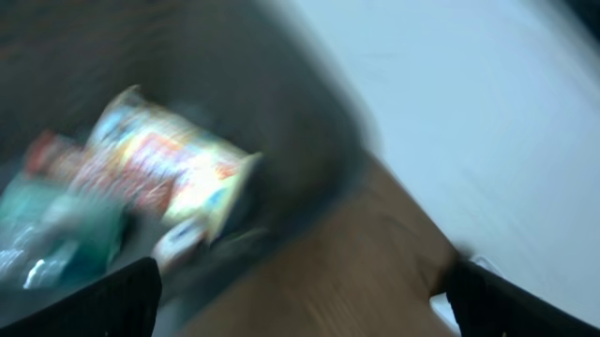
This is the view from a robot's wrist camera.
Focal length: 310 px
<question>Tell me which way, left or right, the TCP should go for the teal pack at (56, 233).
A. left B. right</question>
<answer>A. left</answer>
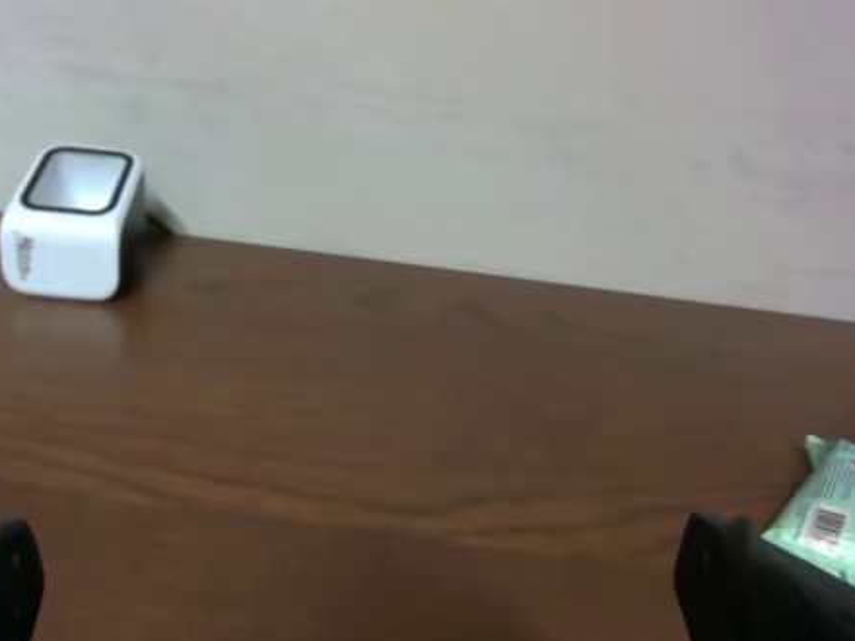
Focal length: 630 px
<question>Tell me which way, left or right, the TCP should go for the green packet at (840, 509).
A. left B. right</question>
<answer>B. right</answer>
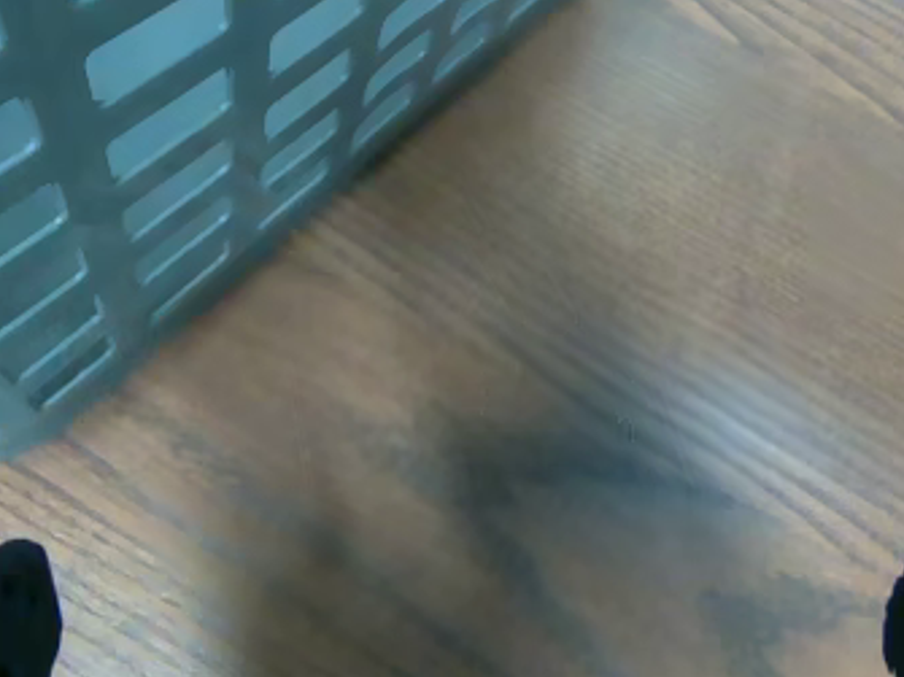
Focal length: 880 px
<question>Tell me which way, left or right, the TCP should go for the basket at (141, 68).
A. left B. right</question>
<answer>A. left</answer>
